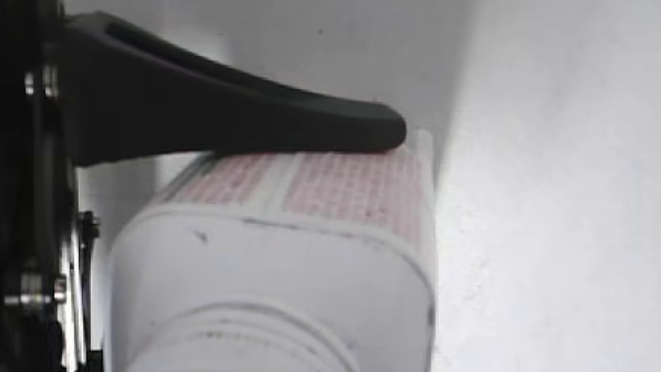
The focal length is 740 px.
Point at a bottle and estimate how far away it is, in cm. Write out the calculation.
Position in the image: (271, 298)
Endpoints: (104, 344), (428, 366)
Size in pixels = √((428 - 104)² + (366 - 344)²) = 325 px
Real size ≈ 5.3 cm
Distance from the camera = focal length · real size / size in pixels = 740 · 5.3 / 325 = 12.1 cm
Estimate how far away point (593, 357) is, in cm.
21.1
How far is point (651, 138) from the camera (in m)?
0.18
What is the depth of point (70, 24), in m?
0.14
